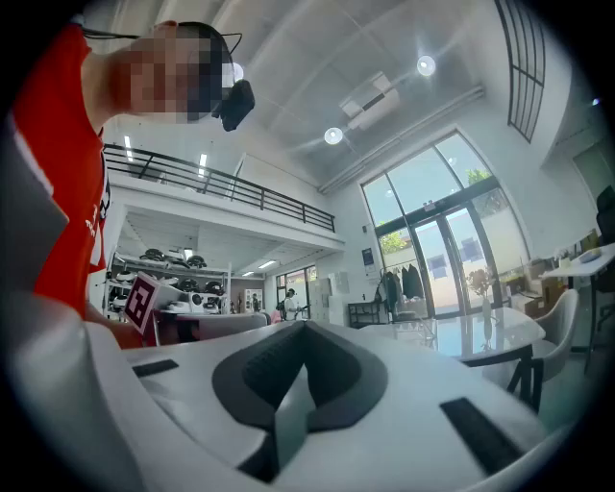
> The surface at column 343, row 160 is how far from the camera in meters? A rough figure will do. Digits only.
4.2
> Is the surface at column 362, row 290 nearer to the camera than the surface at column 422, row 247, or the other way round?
surface at column 422, row 247
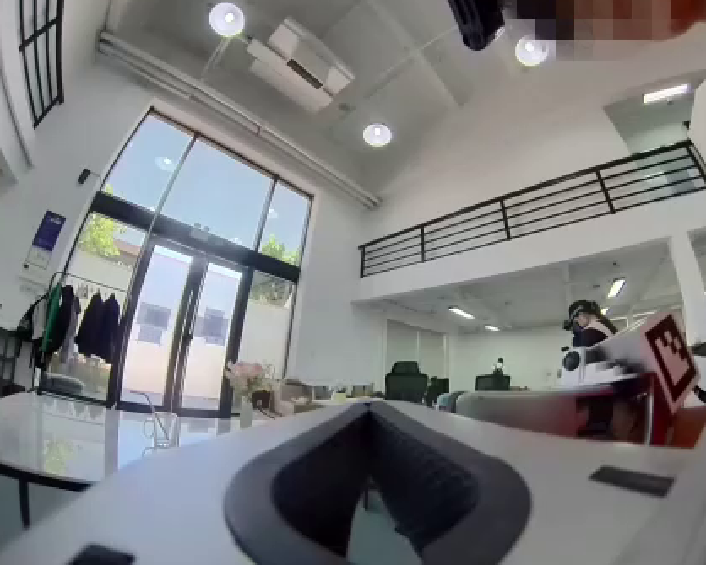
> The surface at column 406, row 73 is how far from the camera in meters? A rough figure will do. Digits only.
3.5
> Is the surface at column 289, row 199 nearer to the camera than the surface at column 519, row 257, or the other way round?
surface at column 519, row 257
